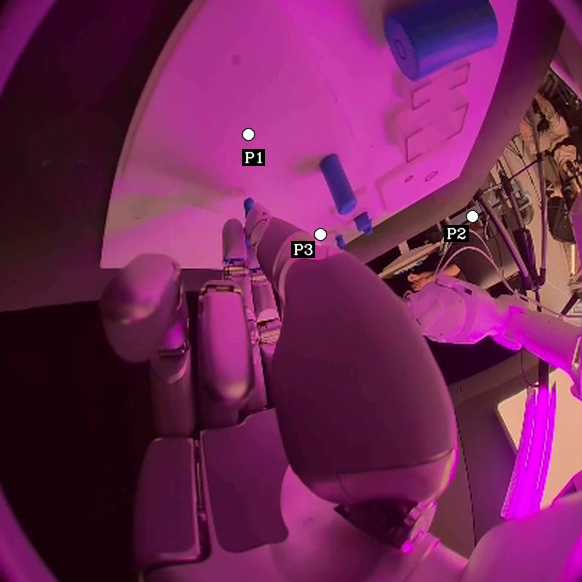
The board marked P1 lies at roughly one hundred twelve millimetres from the camera.
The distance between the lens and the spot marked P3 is three hundred ten millimetres.
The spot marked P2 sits nine hundred ninety millimetres from the camera.
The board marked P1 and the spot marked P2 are one thousand six hundred seventeen millimetres apart.
